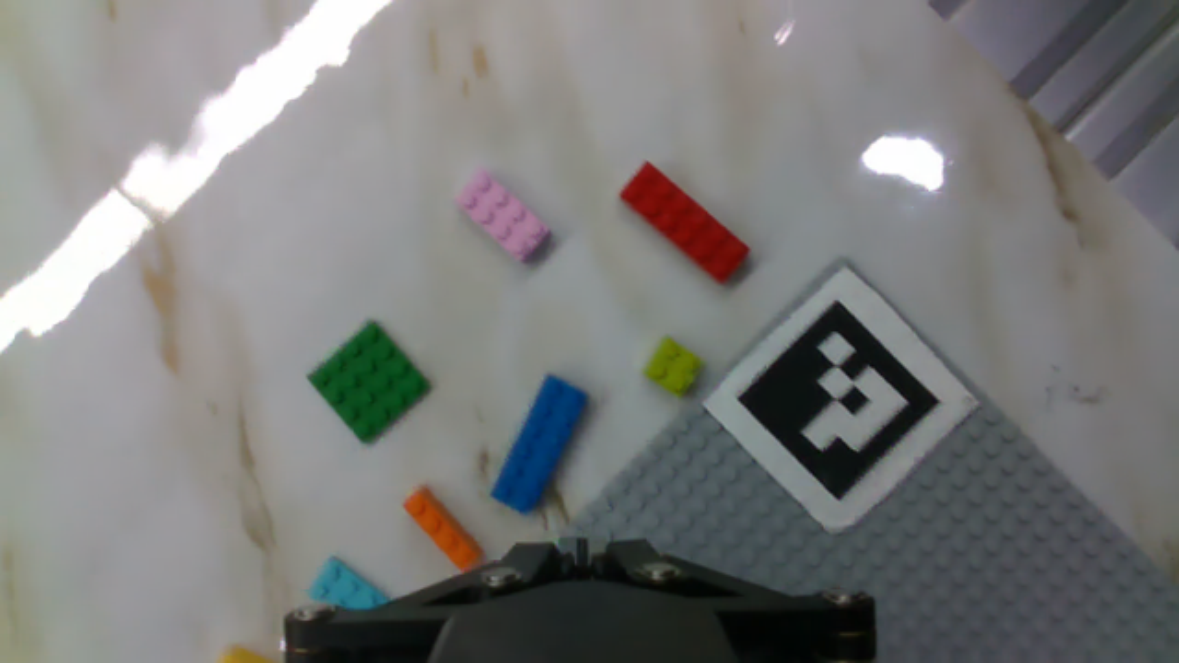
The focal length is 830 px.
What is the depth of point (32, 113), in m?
0.310
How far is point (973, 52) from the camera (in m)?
0.298
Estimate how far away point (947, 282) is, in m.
0.298
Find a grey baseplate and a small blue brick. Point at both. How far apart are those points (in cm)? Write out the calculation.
Grey baseplate: at (1004, 577), depth ≈ 29.5 cm
Small blue brick: at (559, 406), depth ≈ 29.7 cm
Gap across the image ≈ 16.8 cm
Depth gap = 29.7 - 29.5 = 0.2 cm
Straight-line distance = sqrt(gap across the image^2 + depth gap^2) = sqrt(16.8^2 + 0.2^2) = 16.8 cm
